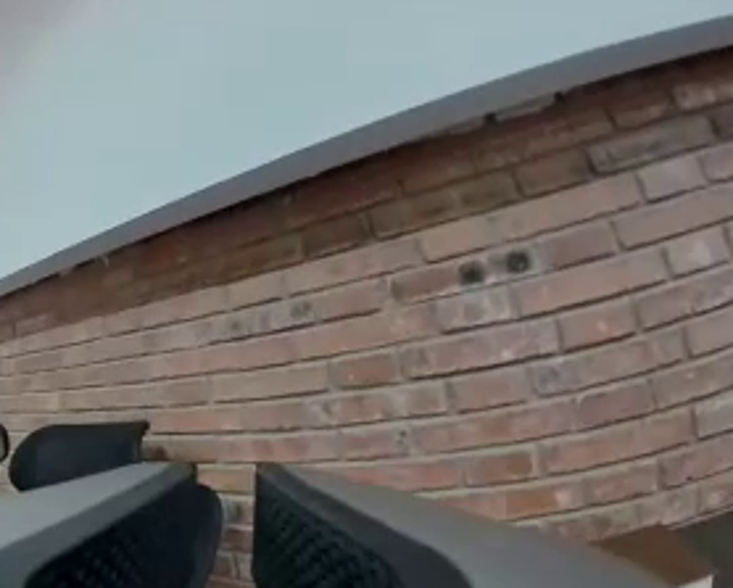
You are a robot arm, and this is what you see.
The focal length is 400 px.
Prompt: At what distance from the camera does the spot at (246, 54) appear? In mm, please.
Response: 580 mm.

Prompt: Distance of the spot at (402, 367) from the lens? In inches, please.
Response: 24.8 in.

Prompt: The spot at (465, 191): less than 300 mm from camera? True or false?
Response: False.

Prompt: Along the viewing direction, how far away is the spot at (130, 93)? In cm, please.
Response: 64.0 cm.

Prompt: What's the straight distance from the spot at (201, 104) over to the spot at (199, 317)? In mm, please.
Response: 402 mm.

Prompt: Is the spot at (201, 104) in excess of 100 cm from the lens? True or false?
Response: False.

